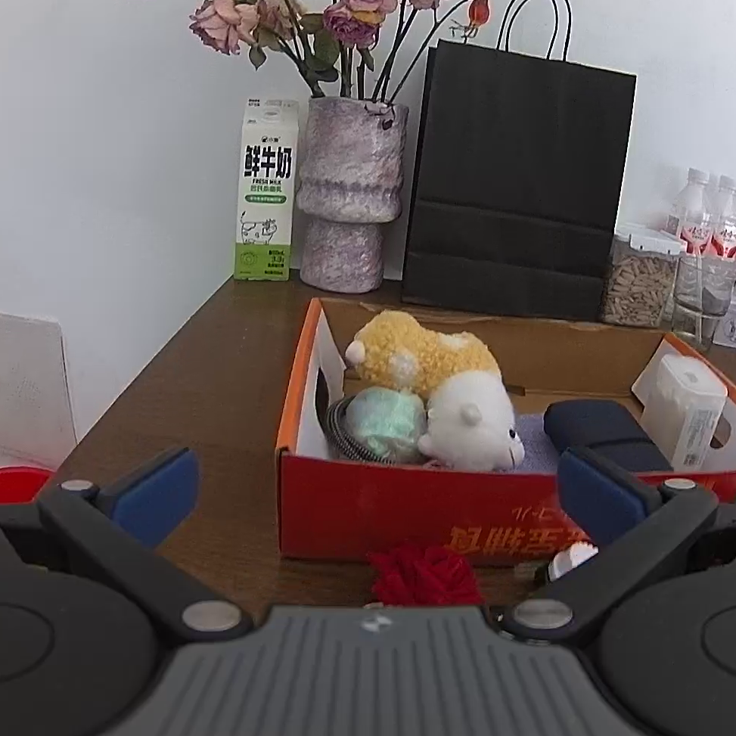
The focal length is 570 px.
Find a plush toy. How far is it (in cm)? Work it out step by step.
Position in the image: (393, 353)
Opposite edges: (415, 392), (433, 331)
Size in pixels = √((433 - 415)² + (392 - 331)²) = 64 px
Physical size ≈ 4.4 cm
Depth = focal length × physical size / size in pixels = 570 × 4.4 / 64 = 39.2 cm
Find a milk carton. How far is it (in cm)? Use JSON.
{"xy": [271, 121], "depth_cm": 66.0}
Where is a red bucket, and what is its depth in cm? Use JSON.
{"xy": [15, 483], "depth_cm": 88.9}
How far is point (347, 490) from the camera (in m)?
0.258
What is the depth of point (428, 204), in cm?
66.4
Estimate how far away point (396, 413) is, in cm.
34.1
